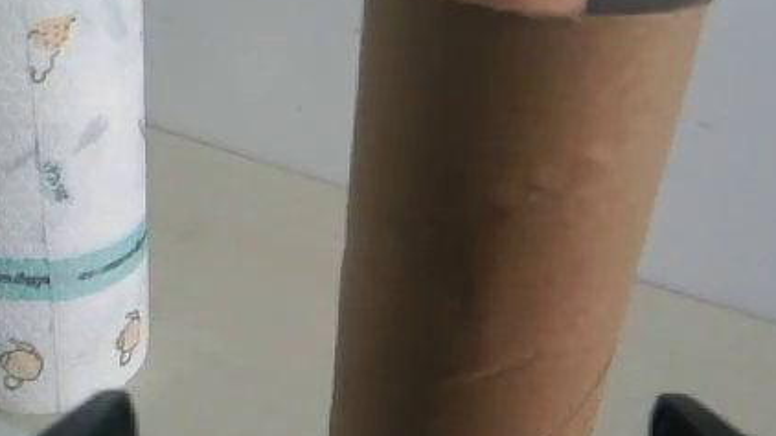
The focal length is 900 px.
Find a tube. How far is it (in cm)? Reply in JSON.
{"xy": [497, 324], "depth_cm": 13.4}
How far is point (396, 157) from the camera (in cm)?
12.9
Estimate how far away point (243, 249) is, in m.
0.53
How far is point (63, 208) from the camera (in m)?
0.35
